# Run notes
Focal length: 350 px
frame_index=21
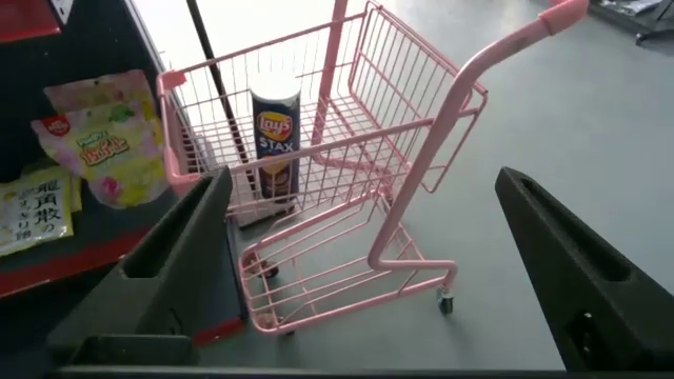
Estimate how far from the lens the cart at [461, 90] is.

approximately 0.44 m

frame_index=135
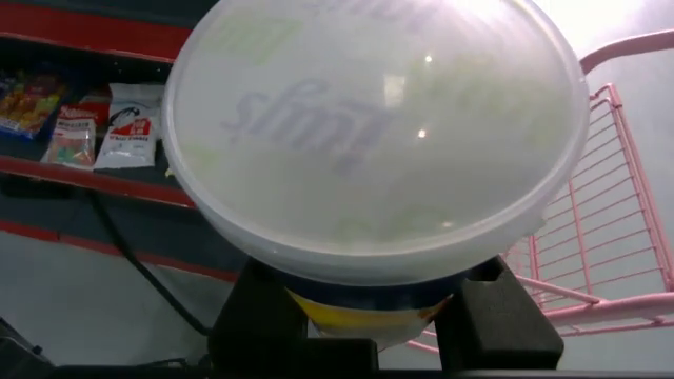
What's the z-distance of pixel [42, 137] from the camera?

approximately 0.81 m

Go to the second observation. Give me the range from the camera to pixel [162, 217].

approximately 1.14 m

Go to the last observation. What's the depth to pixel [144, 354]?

approximately 1.03 m

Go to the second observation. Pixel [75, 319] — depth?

approximately 1.08 m

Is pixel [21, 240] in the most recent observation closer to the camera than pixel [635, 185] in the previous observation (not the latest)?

yes

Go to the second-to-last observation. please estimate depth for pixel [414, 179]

approximately 0.56 m

